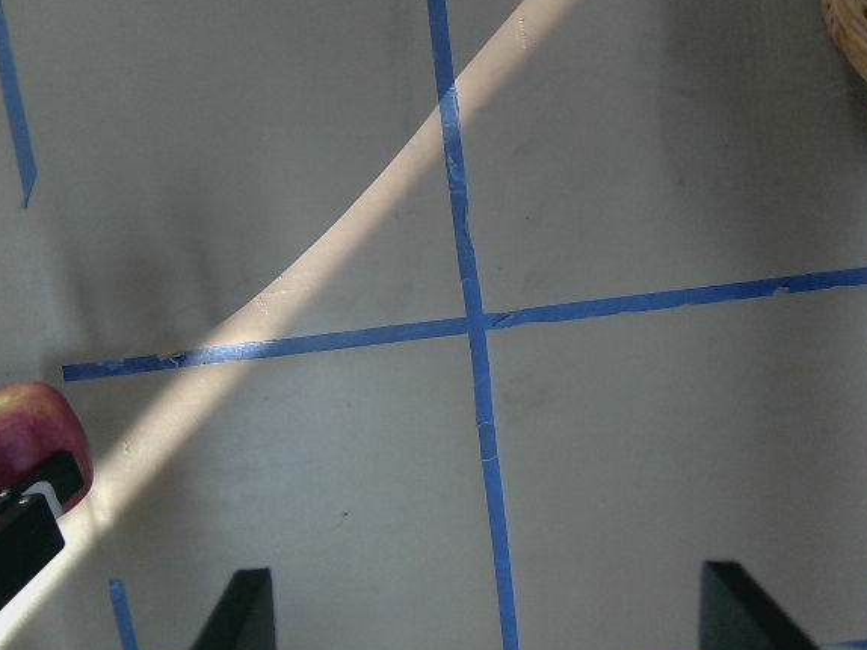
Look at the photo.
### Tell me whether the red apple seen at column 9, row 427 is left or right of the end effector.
left

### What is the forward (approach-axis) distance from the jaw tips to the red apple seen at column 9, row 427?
7.5 inches

